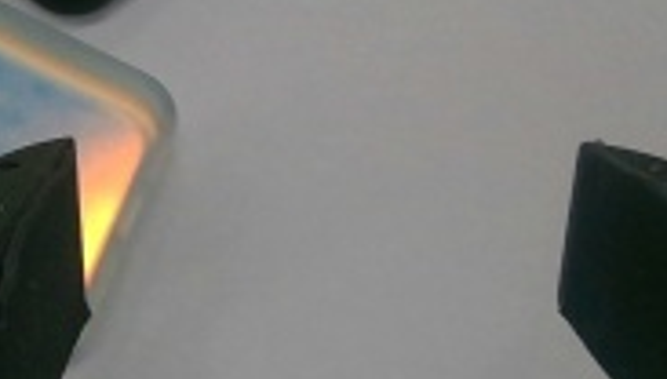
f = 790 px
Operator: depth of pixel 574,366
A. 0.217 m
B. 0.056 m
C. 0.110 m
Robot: A
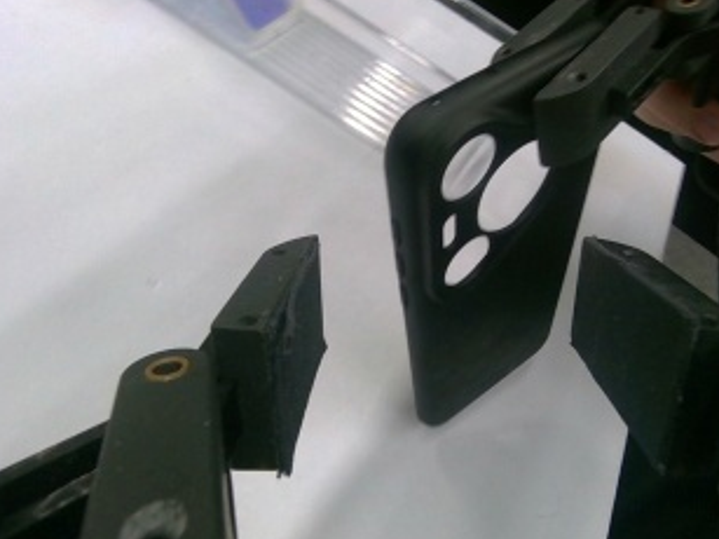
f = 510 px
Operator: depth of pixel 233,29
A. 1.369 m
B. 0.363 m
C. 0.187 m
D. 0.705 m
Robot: B
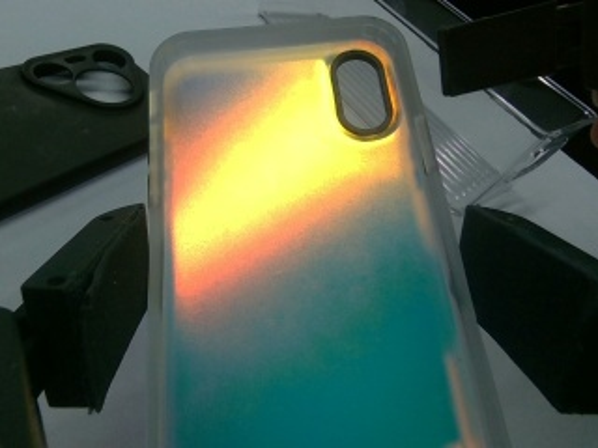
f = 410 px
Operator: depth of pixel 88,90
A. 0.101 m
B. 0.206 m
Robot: B
